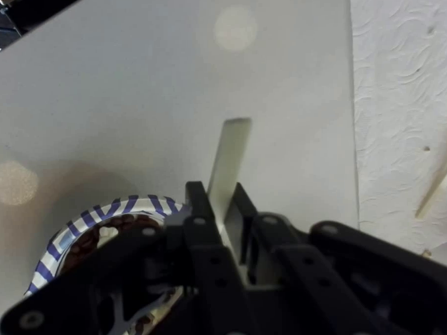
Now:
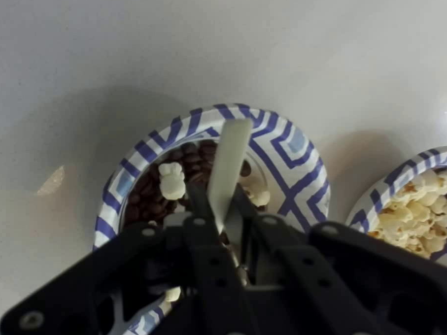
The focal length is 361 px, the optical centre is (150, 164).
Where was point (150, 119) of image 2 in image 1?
[101, 190]
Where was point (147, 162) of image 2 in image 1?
[87, 227]
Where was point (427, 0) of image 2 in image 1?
[337, 142]
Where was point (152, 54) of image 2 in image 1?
[113, 143]
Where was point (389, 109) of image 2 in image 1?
[297, 217]
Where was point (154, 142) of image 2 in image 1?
[96, 214]
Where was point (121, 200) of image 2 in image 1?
[61, 251]
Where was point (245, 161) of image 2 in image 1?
hidden
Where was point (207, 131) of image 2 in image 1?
[140, 211]
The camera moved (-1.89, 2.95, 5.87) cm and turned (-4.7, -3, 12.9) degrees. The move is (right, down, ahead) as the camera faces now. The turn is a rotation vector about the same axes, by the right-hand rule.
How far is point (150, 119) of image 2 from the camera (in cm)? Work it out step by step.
In image 1: (101, 190)
Lens distortion: small
Without the rotation = (101, 190) rotated by (4.7, 3, -12.9) degrees = (124, 169)
Parallax in y = 169 − 119 = 50 px
Pixels from centre = 169 − 164 = 5 px
Depth = (focal length × move down − pixels from centre × move ahead) / parallax = (361 × 2.95 − 5 × 5.87) / 50 = (1064.95 − 29.35) / 50 = 1035.6 / 50 = 20.7 cm
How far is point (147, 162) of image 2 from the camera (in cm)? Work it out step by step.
In image 1: (87, 227)
Lens distortion: small
Without the rotation = (87, 227) rotated by (4.7, 3, -12.9) degrees = (119, 207)
Parallax in y = 207 − 162 = 45 px
Pixels from centre = 207 − 164 = 43 px
Depth = (focal length × move down − pixels from centre × move ahead) / parallax = (361 × 2.95 − 43 × 5.87) / 45 = (1064.95 − 252.41) / 45 = 812.54 / 45 = 18.1 cm
